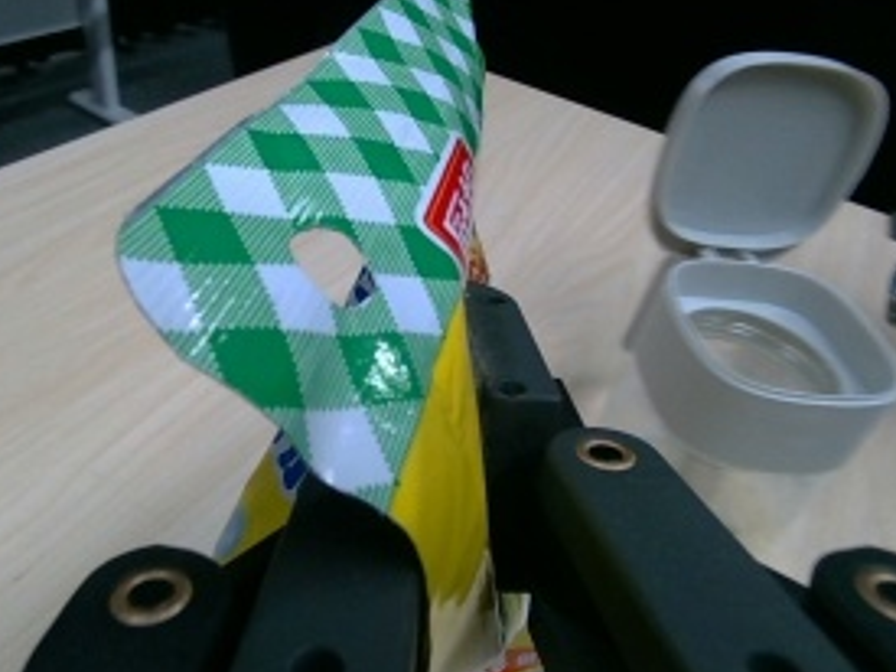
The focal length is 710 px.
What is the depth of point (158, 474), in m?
0.294
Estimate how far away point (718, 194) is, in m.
0.277
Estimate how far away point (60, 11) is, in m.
1.699
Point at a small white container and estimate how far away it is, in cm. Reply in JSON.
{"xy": [770, 138], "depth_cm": 26.2}
